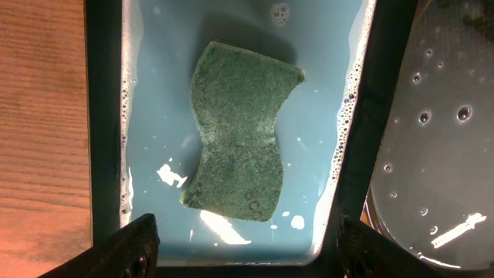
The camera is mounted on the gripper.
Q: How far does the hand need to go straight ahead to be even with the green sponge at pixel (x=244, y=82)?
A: 3.4 in
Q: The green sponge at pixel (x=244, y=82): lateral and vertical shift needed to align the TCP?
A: 0.1 in left / 1.4 in up
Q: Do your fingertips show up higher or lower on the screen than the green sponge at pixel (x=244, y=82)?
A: lower
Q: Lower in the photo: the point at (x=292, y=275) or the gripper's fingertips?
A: the point at (x=292, y=275)
